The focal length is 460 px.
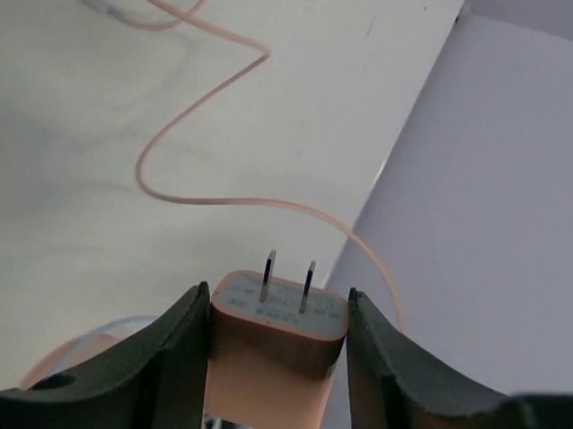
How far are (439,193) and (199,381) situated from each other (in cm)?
72.0

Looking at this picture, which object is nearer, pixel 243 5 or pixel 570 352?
pixel 243 5

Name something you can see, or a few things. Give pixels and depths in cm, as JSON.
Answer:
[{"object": "pink plug", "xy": [278, 358], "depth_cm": 13.9}]

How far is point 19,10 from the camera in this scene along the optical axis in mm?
234

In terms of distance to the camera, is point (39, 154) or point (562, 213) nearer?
point (39, 154)

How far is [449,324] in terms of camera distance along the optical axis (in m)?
0.745

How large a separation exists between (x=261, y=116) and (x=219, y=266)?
161mm

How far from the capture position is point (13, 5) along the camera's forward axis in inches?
9.09

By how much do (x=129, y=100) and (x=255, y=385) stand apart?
22.6cm

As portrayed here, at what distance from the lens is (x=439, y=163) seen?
0.779m

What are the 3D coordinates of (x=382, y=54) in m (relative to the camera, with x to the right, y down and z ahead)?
(0.116, -0.192, 0.564)

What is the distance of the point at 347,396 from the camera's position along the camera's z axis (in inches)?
32.48

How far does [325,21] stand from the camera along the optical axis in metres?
0.442

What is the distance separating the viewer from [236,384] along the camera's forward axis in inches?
5.72

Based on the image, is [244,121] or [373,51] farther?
[373,51]

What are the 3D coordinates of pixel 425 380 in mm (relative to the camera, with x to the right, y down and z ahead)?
(23, 28, 75)

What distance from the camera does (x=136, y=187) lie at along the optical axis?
34.3cm
